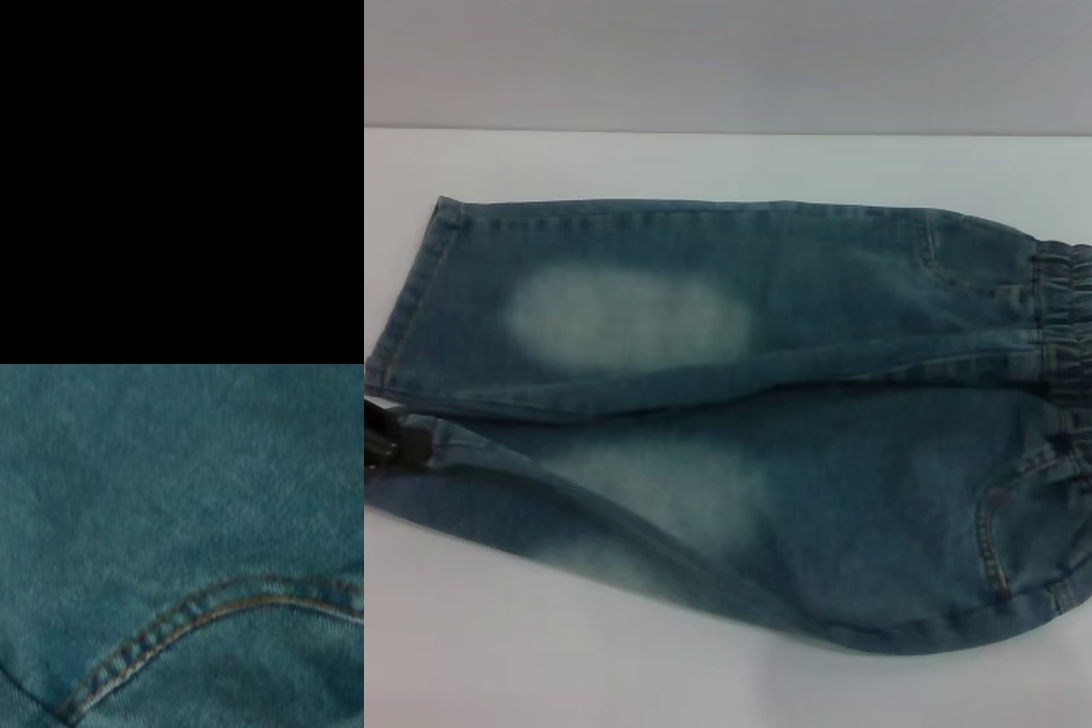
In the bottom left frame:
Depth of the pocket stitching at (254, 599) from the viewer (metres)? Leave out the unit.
0.287
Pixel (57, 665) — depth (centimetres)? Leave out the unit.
30.3
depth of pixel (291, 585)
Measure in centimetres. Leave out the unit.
28.3
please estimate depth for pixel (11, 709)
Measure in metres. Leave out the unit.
0.300
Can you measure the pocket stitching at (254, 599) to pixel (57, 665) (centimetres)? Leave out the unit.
7.7
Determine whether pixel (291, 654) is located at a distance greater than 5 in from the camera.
yes
